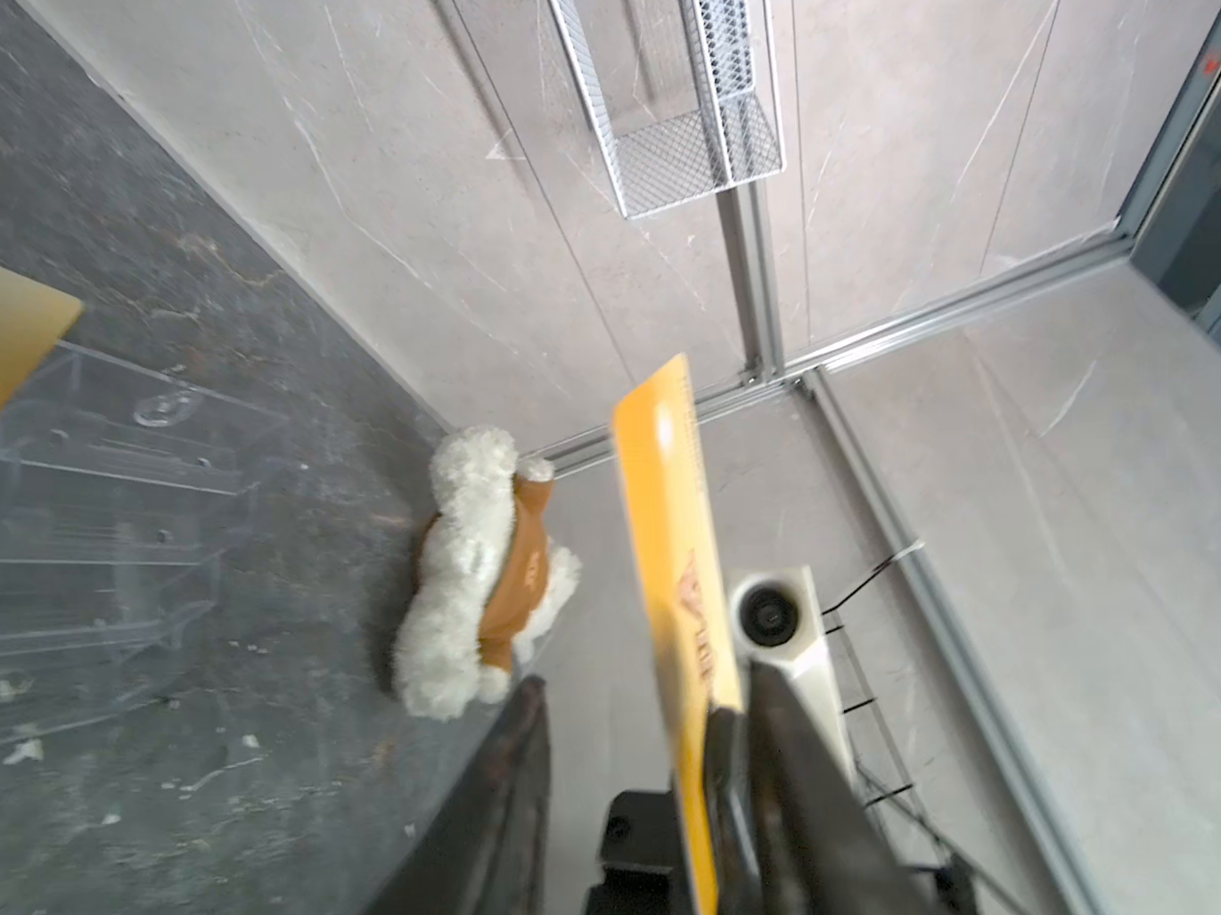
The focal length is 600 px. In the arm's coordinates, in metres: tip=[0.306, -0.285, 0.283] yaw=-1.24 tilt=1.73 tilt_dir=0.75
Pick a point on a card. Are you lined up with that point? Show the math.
Card: at (672, 534)
Going straight down, the gripper lands at: (650, 719)
Offset right in the picture ~ -0.024 m (measured parallel to the ground, though from here the point appears right of the landing spot)
Offset up in the picture ~ 0.000 m
Picture right, in the arm's axes = (cos(yaw), sin(yaw)) = (cos(-1.24), sin(-1.24)) = (0.325, -0.946)
Picture up, in the arm's axes = (-sin(yaw), cos(yaw)) = (0.946, 0.325)
Move = offset right * picture right + offset up * picture up = -0.024 * (0.325, -0.946) + 0.000 * (0.946, 0.325) = (-0.008, 0.023) m
Goal = tip + move = (0.306, -0.285) + (-0.008, 0.023) = (0.298, -0.262) m
Distance to move = sqrt((-0.008)**2 + 0.023**2) = 0.024 m
Lined up (within 0.02 m)? 0.024 >= 0.02, so no
